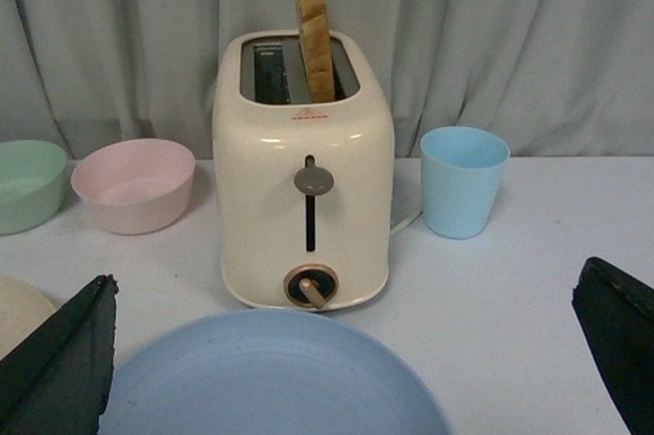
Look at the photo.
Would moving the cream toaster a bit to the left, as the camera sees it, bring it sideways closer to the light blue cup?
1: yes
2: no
2: no
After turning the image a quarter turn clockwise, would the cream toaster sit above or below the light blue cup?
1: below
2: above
2: above
